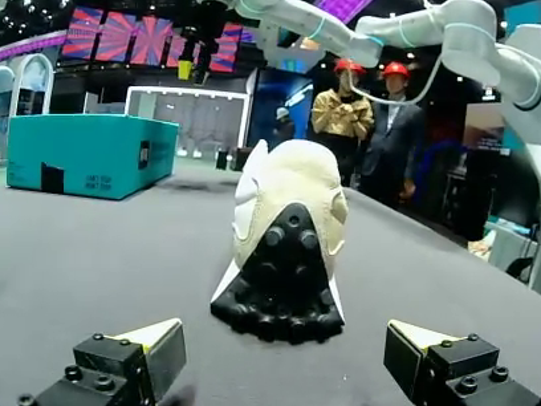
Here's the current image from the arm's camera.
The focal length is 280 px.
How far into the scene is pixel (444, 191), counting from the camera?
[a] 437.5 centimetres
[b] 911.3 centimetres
a
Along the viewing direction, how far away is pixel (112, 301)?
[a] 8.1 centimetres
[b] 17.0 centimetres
b
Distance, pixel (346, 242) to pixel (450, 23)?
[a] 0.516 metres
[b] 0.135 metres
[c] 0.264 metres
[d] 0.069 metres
a
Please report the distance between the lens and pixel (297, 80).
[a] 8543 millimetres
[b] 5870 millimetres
b
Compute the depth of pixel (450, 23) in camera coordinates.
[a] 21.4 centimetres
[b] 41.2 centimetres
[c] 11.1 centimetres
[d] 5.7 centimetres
b
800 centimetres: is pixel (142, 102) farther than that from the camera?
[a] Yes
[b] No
b
